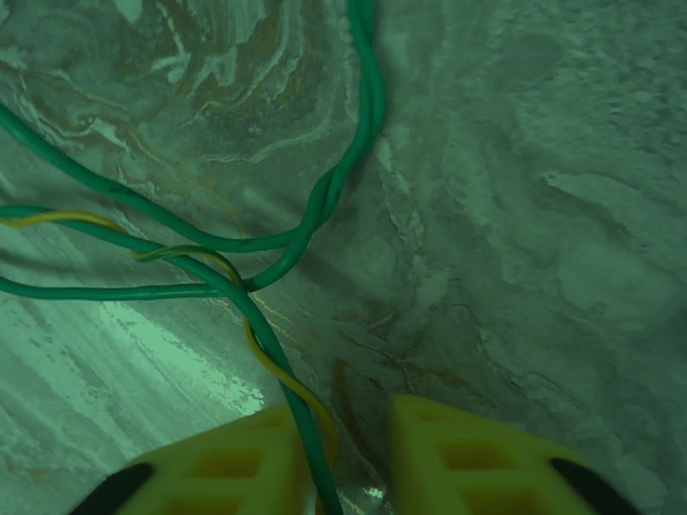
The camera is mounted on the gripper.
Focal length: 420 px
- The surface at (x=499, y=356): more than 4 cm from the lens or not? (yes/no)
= Yes
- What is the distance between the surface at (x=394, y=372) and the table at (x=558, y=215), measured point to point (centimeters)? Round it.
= 5
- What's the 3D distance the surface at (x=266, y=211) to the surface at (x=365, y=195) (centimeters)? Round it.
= 2
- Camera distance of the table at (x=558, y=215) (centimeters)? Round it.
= 9
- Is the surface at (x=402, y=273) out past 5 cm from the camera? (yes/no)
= Yes
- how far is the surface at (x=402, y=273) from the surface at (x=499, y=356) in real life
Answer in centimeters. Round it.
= 3
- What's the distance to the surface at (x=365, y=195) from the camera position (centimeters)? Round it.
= 9
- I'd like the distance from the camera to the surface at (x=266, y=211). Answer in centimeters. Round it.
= 10
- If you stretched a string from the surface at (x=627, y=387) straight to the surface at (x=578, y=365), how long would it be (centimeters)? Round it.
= 1
